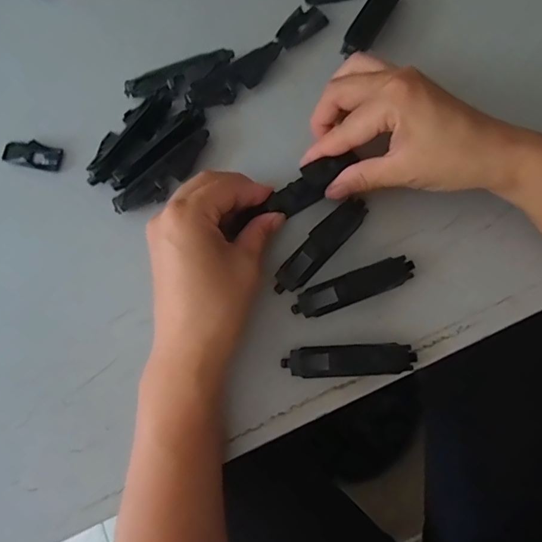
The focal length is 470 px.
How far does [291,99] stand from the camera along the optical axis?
0.349m

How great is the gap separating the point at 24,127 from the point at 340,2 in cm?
26.0

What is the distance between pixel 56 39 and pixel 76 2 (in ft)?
0.110

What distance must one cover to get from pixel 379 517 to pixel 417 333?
422 millimetres

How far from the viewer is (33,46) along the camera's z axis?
362 mm

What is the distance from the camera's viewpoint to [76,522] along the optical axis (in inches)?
11.30

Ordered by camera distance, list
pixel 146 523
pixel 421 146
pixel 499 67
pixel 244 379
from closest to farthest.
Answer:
pixel 146 523, pixel 421 146, pixel 244 379, pixel 499 67

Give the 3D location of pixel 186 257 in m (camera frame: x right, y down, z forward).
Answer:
(-0.045, -0.008, 0.249)

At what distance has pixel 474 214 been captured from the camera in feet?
1.050

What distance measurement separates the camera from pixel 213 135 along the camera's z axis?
339 millimetres

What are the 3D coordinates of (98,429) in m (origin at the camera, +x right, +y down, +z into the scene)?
(-0.109, 0.100, 0.304)

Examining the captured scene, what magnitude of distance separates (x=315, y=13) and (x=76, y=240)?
9.63 inches

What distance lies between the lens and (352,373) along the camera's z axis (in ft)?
0.990

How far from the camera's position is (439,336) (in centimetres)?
30.6

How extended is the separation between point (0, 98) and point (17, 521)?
29.7 cm

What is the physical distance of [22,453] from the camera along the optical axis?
0.300 metres

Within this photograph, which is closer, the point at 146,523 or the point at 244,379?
the point at 146,523

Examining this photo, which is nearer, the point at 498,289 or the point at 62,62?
the point at 498,289

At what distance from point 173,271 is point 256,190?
83 millimetres

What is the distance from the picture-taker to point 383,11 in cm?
34.5

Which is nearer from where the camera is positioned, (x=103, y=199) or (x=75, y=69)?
(x=103, y=199)

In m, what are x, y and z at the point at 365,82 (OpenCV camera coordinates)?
(0.059, -0.117, 0.285)

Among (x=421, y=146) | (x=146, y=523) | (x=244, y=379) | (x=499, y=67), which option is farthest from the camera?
(x=499, y=67)
